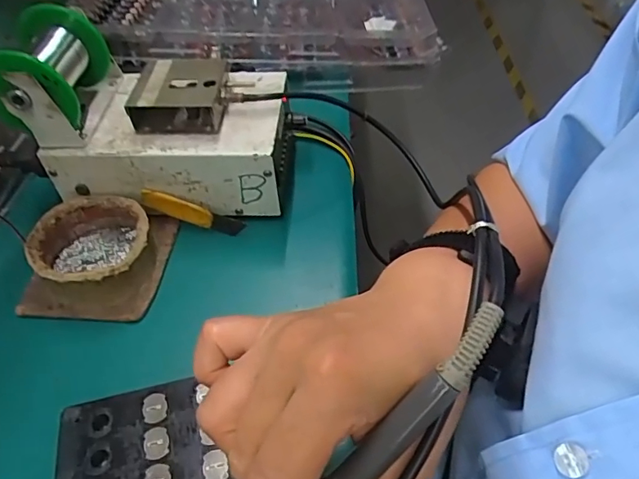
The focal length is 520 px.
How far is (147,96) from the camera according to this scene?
379 mm

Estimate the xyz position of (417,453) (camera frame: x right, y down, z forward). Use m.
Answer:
(0.037, 0.080, 0.193)

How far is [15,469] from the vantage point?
300mm

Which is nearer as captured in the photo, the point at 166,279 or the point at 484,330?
the point at 484,330

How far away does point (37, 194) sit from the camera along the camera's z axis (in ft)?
1.602

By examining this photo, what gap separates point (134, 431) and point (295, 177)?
0.795 feet

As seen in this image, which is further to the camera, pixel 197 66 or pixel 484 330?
pixel 197 66

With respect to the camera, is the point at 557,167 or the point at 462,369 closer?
the point at 462,369

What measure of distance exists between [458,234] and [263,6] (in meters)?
0.465

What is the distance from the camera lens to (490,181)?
1.213 ft

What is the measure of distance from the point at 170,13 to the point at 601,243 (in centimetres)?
53.3

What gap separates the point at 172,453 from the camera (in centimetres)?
28.7

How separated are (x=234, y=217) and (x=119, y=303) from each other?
110 millimetres

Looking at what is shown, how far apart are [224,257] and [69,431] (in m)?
0.161

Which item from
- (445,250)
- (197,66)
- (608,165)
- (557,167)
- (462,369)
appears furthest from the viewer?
(197,66)

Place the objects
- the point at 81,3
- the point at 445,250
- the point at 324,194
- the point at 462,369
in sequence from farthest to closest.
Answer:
1. the point at 81,3
2. the point at 324,194
3. the point at 445,250
4. the point at 462,369

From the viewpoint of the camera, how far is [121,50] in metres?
0.541

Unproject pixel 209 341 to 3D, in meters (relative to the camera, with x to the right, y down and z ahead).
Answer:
(-0.049, 0.045, 0.228)

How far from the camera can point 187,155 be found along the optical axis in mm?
376

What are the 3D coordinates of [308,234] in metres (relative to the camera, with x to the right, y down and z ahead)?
(-0.009, -0.004, 0.415)

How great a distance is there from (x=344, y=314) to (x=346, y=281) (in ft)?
0.538

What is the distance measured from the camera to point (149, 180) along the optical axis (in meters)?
0.396

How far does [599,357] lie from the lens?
0.608 ft
